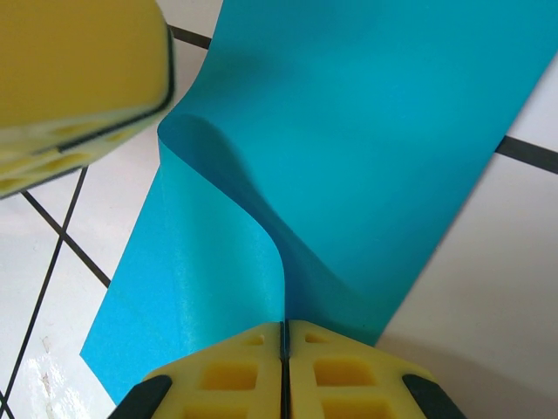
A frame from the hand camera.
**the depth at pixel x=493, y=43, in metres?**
About 0.074 metres from the camera.

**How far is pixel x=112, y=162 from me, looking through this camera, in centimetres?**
About 14.3 centimetres.

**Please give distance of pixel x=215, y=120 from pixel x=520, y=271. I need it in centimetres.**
Close to 9.3 centimetres.

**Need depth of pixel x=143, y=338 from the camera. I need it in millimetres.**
Its depth is about 127 millimetres.

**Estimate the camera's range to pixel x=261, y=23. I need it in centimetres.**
Around 10.7 centimetres.

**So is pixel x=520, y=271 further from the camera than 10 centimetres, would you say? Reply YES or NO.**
NO

